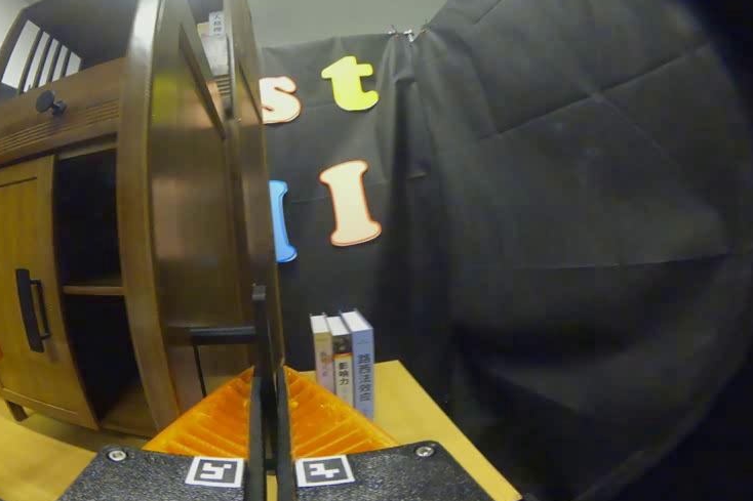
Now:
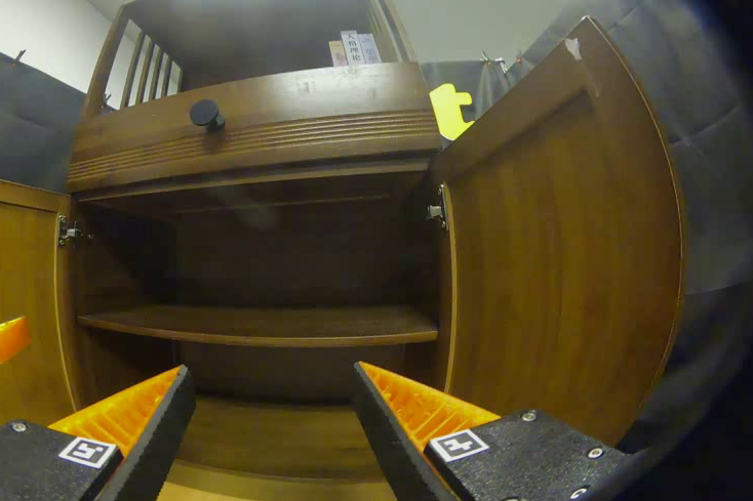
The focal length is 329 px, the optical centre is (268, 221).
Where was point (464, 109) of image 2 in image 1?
[364, 79]
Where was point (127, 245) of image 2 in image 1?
hidden
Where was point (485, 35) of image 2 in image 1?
[391, 12]
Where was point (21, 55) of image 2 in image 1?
out of view
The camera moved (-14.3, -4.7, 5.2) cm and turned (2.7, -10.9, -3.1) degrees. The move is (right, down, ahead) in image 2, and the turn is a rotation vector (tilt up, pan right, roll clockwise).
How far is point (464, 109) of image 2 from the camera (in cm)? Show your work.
Same point in image 1: (364, 79)
Lens distortion: too large to triangulate
Depth by eye ≈ 98.3 cm
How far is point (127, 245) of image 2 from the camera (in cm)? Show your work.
Same point in image 1: hidden, so can't triangulate
Depth by eye ≈ 53.3 cm
